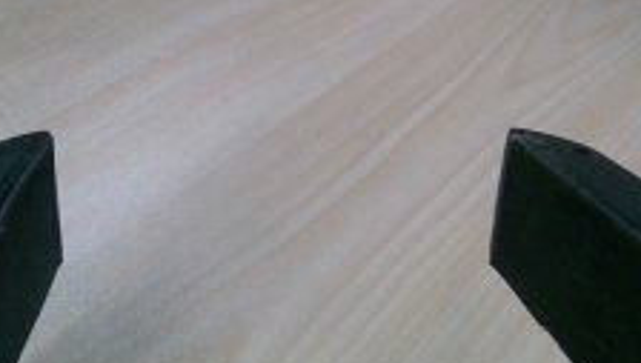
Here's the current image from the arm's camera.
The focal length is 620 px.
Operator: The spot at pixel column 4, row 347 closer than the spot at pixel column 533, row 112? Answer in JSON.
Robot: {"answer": true}
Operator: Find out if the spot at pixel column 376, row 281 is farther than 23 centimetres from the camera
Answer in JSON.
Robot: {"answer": false}
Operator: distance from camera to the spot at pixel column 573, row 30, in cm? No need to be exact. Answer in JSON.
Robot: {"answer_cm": 26}
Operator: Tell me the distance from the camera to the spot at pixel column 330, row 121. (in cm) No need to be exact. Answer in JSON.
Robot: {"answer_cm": 19}
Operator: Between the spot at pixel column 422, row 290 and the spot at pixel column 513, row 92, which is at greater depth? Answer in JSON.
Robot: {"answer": "spot at pixel column 513, row 92"}
